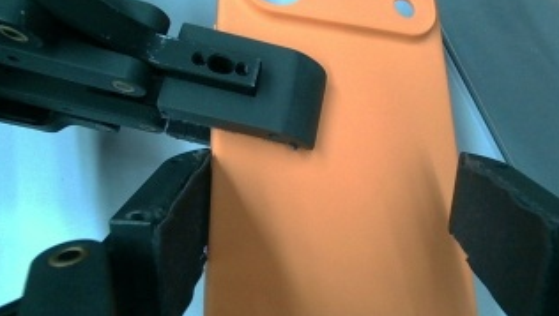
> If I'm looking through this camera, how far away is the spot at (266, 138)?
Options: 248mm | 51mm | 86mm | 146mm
86mm
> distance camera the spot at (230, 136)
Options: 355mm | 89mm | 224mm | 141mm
89mm
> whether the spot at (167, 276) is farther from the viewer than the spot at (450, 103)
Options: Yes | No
No
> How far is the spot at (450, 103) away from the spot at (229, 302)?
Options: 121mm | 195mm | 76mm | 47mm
76mm
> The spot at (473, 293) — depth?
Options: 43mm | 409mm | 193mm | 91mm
91mm
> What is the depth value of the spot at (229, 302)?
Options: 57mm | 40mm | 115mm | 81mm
81mm
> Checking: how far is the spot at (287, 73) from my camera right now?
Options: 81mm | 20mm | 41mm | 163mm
81mm
